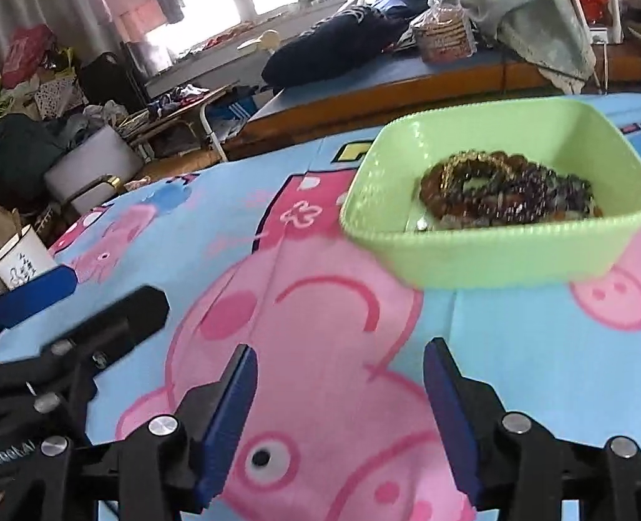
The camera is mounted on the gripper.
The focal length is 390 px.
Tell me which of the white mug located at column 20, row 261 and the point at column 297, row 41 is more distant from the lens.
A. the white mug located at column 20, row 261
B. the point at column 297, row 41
B
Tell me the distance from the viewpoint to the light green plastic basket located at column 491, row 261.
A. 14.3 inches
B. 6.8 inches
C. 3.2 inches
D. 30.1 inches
B
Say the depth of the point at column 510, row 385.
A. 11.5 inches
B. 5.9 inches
B
